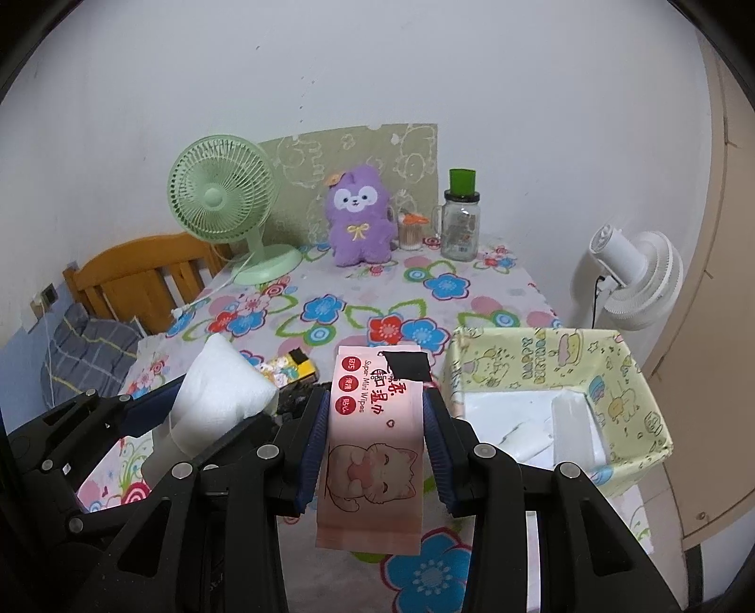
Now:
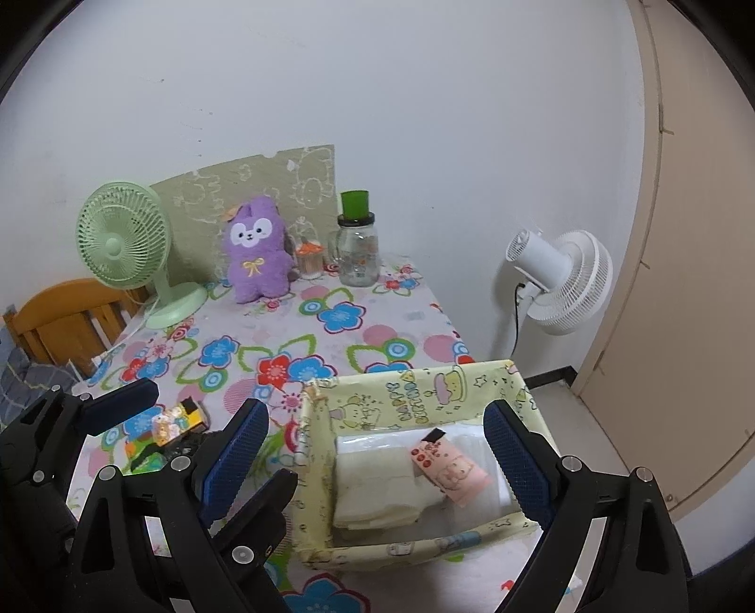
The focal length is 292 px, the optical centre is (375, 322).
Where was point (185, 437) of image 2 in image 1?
[296, 386]
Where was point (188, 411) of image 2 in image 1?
[297, 362]
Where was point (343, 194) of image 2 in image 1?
[452, 171]
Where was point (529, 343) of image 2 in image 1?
hidden
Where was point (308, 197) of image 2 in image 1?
[411, 172]
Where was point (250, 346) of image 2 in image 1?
[358, 305]
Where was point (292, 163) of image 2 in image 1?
[396, 138]
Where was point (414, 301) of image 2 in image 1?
[513, 278]
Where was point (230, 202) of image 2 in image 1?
[331, 169]
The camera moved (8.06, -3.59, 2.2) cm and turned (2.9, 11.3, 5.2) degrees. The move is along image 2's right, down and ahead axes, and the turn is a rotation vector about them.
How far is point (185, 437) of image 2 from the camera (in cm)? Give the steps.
In image 1: (296, 386)
Lens distortion: too large to triangulate
Depth by eye ≈ 27.1 cm
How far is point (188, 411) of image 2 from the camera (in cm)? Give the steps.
In image 1: (297, 362)
Lens distortion: too large to triangulate
Depth by eye ≈ 30.6 cm
